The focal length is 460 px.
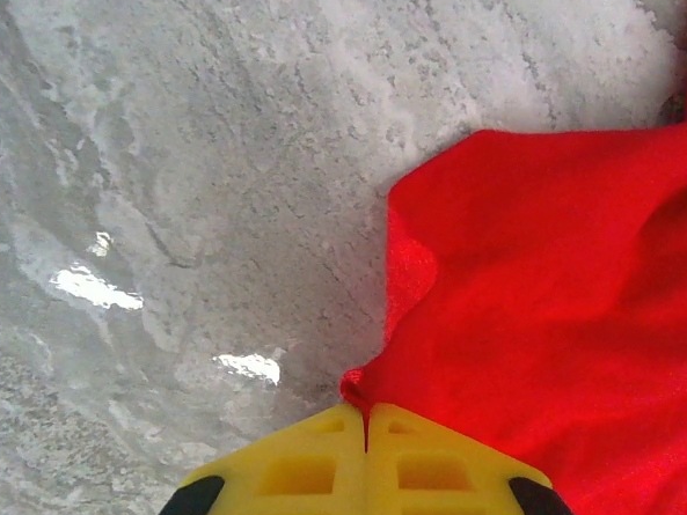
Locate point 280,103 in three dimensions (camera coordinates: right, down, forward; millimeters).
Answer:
(-14, -34, 100)

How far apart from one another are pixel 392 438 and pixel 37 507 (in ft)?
0.337

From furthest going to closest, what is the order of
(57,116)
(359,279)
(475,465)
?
1. (359,279)
2. (57,116)
3. (475,465)

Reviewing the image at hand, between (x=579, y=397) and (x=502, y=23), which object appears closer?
(x=502, y=23)

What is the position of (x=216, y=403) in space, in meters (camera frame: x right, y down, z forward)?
(-0.033, 0.038, 0.118)

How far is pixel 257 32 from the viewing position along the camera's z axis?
95 millimetres

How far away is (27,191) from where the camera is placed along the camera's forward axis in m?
0.097

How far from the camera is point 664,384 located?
128 millimetres

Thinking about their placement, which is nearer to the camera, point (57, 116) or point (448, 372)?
point (57, 116)

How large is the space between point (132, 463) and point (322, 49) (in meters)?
0.112

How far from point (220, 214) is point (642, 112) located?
0.109 metres

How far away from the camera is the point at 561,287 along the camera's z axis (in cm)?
11.9

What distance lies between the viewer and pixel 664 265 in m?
0.122

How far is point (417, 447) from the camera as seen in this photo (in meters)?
0.071

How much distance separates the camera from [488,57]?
10.4 cm

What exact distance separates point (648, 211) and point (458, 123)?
0.058 m

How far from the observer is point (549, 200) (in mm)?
111

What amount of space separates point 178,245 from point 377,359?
0.182 ft

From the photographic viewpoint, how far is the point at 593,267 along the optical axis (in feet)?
0.388

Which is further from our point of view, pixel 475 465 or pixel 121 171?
pixel 121 171

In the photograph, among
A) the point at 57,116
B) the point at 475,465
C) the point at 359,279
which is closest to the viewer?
the point at 475,465

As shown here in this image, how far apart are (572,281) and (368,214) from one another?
0.191 feet

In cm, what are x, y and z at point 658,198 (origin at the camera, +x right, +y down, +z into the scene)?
(8.3, -1.6, 11.6)
